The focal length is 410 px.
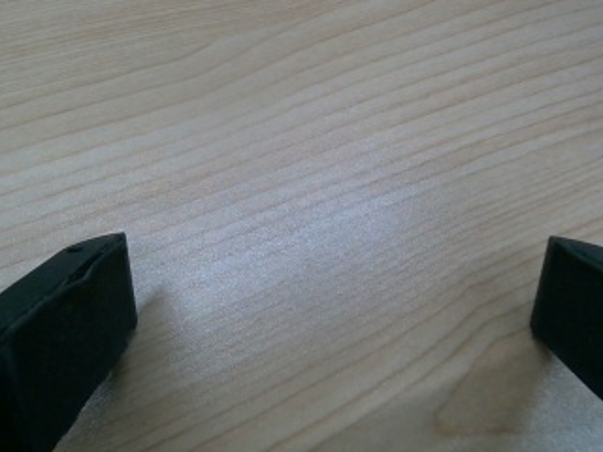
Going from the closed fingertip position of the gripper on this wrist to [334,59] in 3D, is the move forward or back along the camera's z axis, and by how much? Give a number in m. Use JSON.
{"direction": "forward", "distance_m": 0.022}

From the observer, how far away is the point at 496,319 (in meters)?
0.10

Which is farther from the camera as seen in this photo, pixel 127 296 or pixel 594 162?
pixel 594 162

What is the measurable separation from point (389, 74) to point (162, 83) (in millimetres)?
73

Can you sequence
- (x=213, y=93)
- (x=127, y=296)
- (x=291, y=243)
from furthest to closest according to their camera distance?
(x=213, y=93) → (x=291, y=243) → (x=127, y=296)

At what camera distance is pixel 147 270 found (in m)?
0.10

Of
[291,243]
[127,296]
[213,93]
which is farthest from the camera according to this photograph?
[213,93]

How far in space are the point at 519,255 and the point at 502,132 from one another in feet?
0.13

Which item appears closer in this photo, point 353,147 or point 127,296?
point 127,296

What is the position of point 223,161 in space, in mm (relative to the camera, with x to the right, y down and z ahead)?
(-22, -19, 117)

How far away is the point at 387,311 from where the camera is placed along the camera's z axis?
0.10m

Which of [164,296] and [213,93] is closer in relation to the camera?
[164,296]

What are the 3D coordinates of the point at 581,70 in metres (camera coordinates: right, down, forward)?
(0.092, -0.051, 0.136)

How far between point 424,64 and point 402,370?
0.10 m

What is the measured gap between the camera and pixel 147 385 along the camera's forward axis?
90 millimetres

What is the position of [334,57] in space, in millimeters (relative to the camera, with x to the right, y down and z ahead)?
(11, -56, 136)

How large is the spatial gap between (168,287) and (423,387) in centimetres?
6.4

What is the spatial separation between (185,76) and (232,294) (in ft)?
0.25

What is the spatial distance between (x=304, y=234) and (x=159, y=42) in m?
0.09

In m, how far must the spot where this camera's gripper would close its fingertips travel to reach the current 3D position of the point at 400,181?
0.03

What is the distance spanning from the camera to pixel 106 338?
0.07 meters

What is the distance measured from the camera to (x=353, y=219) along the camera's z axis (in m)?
0.11

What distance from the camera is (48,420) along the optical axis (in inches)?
2.36

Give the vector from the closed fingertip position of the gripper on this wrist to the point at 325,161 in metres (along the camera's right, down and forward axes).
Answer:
(0.000, -0.026, 0.004)

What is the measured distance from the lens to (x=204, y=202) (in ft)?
0.36

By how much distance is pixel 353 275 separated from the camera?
0.10m

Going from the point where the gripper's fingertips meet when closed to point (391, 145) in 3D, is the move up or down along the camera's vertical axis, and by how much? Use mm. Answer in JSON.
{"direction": "up", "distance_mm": 31}
